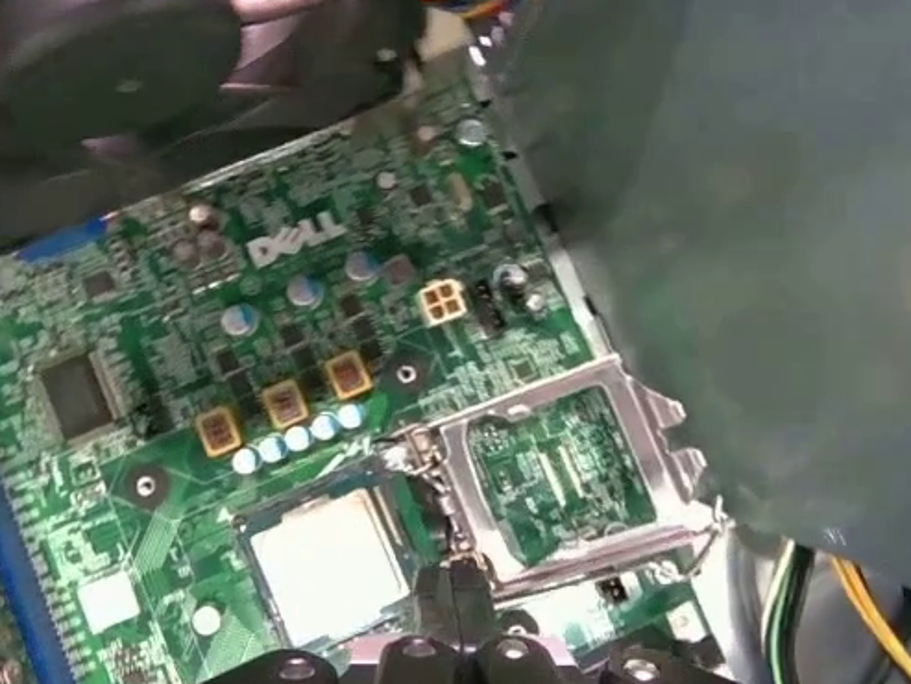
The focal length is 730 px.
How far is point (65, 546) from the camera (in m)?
0.19
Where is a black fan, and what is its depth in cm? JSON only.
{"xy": [91, 58], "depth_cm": 9.6}
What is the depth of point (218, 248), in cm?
19.9
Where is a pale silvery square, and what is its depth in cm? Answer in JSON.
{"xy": [326, 562], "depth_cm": 18.9}
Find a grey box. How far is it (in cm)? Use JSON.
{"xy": [773, 206], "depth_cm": 11.5}
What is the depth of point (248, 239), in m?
0.20
